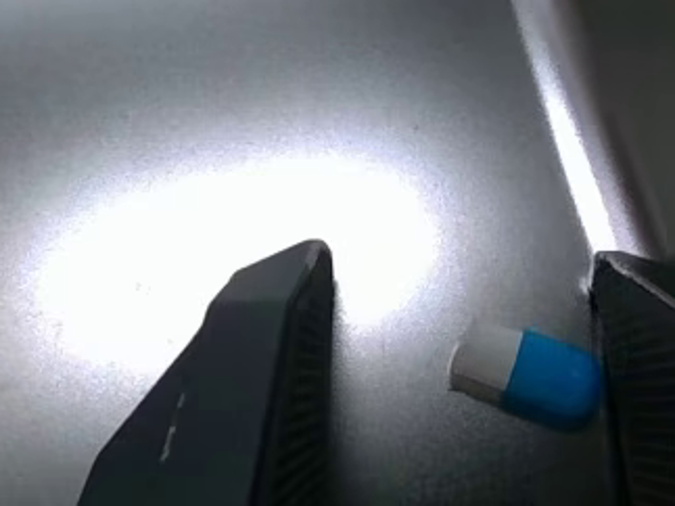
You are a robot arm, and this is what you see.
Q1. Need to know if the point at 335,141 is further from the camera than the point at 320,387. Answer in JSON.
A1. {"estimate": true}

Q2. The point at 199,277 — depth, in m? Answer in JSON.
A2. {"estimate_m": 0.111}

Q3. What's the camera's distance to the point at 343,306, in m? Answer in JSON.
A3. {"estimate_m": 0.109}

